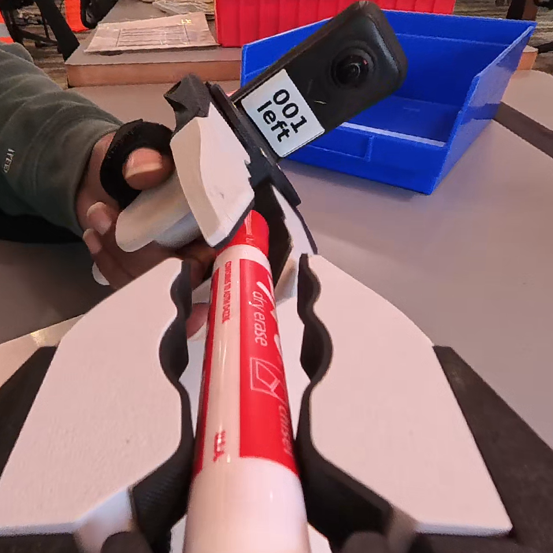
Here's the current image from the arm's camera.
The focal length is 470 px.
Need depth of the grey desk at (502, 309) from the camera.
304 mm
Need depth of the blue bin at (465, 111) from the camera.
374 mm
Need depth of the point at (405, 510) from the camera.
64 mm
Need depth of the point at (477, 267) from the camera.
342 mm
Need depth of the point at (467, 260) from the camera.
348 mm
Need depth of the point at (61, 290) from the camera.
302 mm
